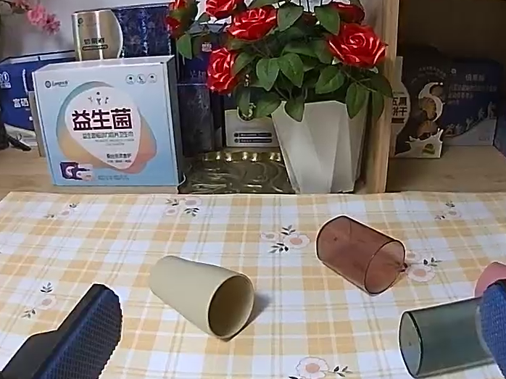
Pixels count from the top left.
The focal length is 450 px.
<question>Camera directions only: what left/right, up/down and forward/back move takes the brown translucent cup @ (360, 254) to the grey-teal translucent cup @ (441, 335)?
A: 5.9 cm right; 5.2 cm down; 12.4 cm back
B: 5.9 cm left; 5.2 cm down; 12.4 cm back
C: 5.9 cm left; 5.2 cm up; 12.4 cm back
D: 5.9 cm right; 5.2 cm up; 12.4 cm back</question>
<answer>A</answer>
<question>Compared with the brown translucent cup @ (360, 254), is the cream cup @ (202, 296) further right or left in the photo?
A: right
B: left</question>
<answer>B</answer>
